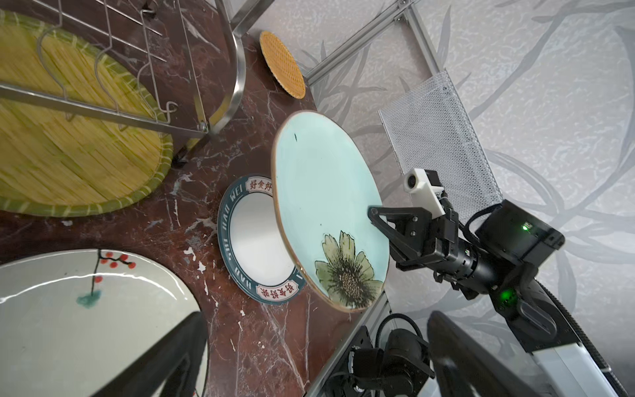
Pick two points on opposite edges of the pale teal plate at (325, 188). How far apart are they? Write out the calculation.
True span ≈ 18.5 cm
Opposite edges: (311, 111), (347, 311)
Span in pixels = √((347 − 311)² + (311 − 111)²) = 203 px
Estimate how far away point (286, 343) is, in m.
0.347
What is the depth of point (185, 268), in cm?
26.2
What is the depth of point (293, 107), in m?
0.635
